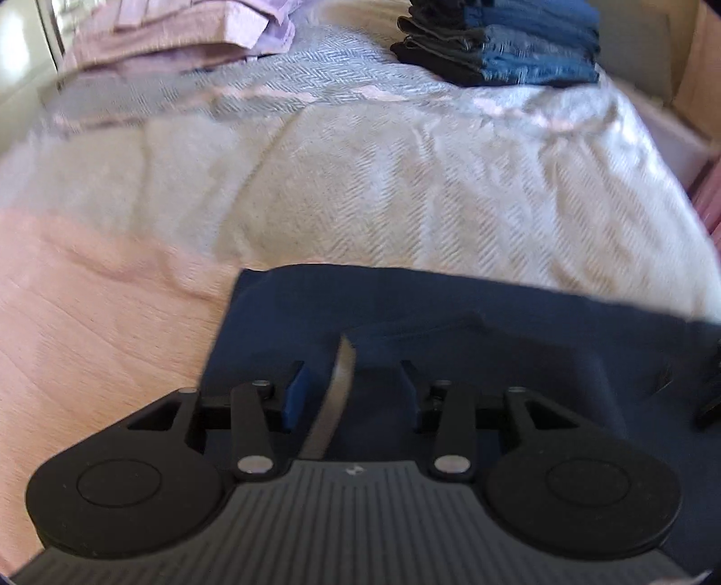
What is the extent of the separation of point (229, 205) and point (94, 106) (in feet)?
1.993

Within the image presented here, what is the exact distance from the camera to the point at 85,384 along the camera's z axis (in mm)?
163

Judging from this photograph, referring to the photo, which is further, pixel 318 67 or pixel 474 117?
pixel 318 67

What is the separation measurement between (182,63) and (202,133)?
0.366 m

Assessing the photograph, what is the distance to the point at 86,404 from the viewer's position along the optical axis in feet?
0.507

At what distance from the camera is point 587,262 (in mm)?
181

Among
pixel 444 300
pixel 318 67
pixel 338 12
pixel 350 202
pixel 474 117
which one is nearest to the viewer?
pixel 444 300

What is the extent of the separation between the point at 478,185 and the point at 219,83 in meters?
0.422

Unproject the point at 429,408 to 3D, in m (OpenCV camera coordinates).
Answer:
(0.021, 0.034, 0.088)

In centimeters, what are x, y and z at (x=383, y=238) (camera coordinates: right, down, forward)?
(1.8, -3.1, 20.2)

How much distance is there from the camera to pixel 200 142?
12.39 inches

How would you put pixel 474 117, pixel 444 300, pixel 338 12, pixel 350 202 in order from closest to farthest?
pixel 444 300 → pixel 350 202 → pixel 474 117 → pixel 338 12

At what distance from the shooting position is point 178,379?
0.167 meters

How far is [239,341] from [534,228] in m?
0.194

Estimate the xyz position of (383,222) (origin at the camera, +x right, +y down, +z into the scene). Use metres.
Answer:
(0.019, -0.042, 0.209)

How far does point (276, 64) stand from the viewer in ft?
1.368

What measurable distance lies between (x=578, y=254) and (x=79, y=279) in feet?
1.274

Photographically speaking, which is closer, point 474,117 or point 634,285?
point 634,285

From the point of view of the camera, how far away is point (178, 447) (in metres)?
0.062

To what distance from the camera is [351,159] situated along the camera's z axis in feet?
0.822

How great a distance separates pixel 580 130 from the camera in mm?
272

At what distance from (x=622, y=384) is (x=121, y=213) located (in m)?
0.402
